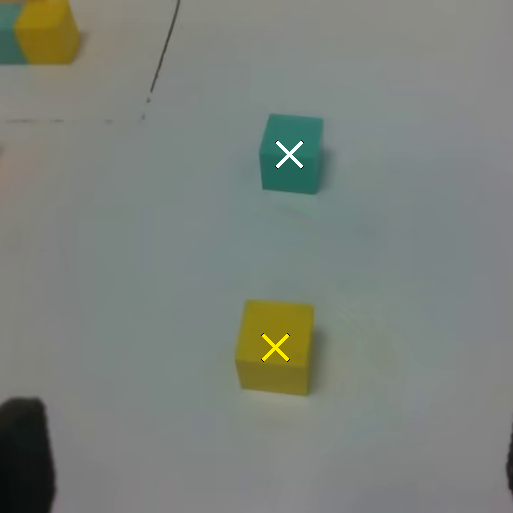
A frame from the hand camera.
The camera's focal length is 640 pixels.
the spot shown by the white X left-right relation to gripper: right
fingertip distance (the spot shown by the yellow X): 20.1 centimeters
